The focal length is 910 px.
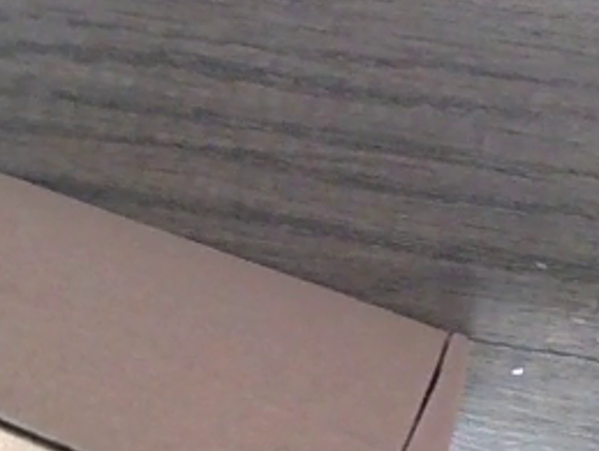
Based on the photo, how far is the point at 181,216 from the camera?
249 millimetres

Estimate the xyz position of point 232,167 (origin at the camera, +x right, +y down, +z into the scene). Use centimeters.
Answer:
(-1.7, -1.5, 24.7)

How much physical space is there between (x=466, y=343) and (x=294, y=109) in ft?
0.25

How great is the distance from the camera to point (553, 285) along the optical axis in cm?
22.9

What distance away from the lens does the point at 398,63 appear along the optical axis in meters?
0.24

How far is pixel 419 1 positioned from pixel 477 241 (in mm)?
67

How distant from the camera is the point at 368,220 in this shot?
23.9 cm

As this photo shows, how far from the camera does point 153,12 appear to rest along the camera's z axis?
255 millimetres

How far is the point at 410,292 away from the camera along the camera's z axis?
0.24m

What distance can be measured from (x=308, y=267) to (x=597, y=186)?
79 millimetres

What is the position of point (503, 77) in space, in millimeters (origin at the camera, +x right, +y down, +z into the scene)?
(54, -39, 236)

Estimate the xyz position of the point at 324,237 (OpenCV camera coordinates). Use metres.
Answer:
(0.007, 0.003, 0.241)

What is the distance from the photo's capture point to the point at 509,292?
23.1 cm

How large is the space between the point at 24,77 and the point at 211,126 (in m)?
0.06

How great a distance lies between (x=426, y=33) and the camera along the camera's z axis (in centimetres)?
24.1

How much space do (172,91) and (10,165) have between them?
50 millimetres

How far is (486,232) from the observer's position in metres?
0.23
